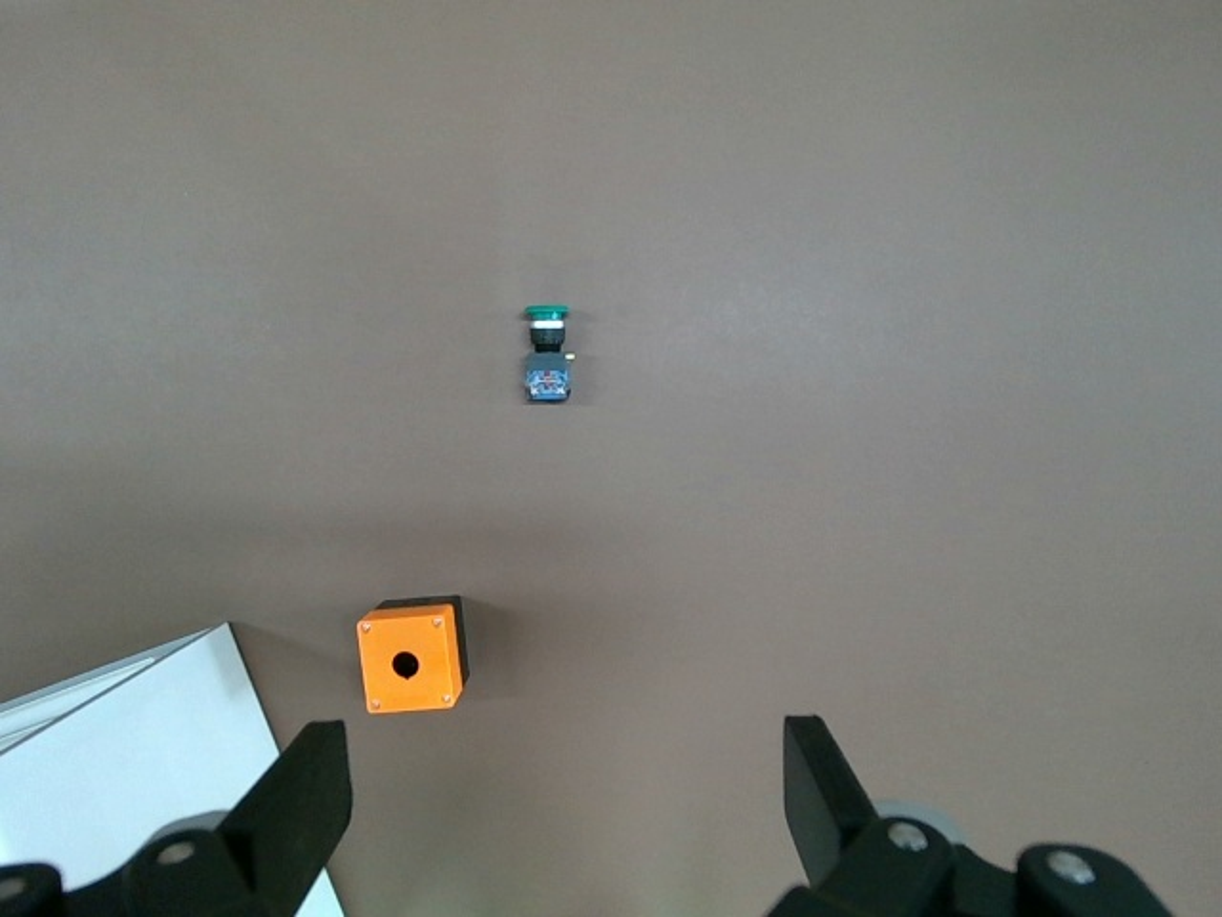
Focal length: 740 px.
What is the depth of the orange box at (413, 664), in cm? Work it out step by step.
Physical span ≈ 8.9 cm
Edge pixels: (408, 600), (418, 709)
Span in pixels = √((418 - 408)² + (709 - 600)²) = 109 px
Depth = focal length · physical span / span in pixels = 740 · 8.9 / 109 = 60.4 cm
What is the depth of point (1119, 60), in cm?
60.4
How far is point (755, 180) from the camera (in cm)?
62.0
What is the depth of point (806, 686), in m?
0.656
